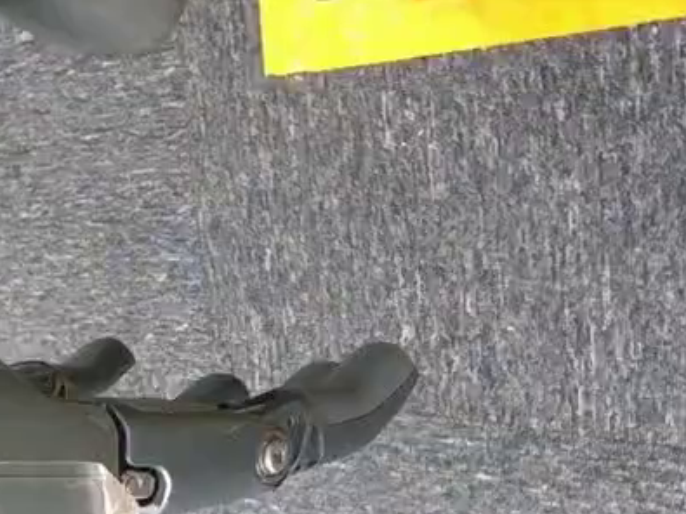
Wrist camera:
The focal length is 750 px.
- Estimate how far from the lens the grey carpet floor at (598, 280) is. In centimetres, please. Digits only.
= 59.8
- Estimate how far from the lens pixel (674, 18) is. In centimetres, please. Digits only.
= 54.5
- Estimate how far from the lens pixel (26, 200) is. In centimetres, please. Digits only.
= 88.8
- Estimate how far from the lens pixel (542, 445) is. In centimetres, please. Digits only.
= 64.1
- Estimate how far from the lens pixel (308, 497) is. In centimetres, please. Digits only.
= 75.8
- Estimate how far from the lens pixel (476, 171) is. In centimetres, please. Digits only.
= 62.3
